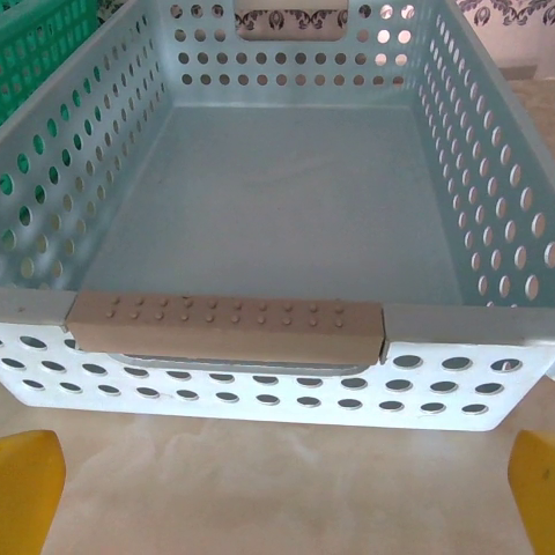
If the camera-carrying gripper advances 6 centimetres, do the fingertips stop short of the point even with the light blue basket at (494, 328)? no
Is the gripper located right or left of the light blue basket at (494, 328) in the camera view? left
